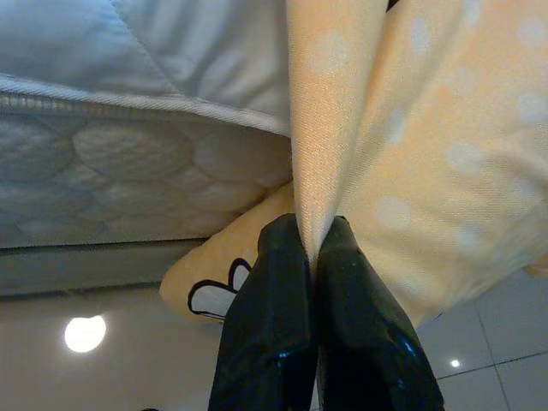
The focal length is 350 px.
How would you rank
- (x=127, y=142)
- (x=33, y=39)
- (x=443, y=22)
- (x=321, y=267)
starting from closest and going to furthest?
(x=321, y=267), (x=443, y=22), (x=33, y=39), (x=127, y=142)

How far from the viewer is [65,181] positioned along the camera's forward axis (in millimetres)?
245

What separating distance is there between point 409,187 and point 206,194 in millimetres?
215

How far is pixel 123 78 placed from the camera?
0.578ft

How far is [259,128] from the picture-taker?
212mm

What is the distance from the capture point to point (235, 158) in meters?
0.255

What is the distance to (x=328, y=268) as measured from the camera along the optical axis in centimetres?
7.1

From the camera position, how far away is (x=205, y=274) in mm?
329

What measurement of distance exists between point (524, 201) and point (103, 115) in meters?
0.209

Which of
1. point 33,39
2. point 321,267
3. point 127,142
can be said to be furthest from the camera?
point 127,142

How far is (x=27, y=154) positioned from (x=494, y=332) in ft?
3.249

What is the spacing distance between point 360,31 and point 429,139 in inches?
1.92

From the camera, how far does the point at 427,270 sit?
0.436 ft

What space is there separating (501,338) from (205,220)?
846 mm

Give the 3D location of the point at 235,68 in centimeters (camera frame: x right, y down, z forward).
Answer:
(-2.3, -7.3, 18.4)

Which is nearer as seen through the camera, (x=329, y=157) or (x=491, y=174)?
(x=329, y=157)

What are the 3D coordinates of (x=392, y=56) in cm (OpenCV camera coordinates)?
(3.6, -4.8, 11.0)

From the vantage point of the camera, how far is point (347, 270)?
0.069m

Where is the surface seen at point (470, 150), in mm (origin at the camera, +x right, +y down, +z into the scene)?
(68, -19, 122)

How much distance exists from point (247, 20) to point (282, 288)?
14.9 centimetres

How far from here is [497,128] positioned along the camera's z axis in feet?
0.403

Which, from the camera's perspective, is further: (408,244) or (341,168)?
(408,244)

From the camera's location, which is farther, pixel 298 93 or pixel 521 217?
pixel 521 217
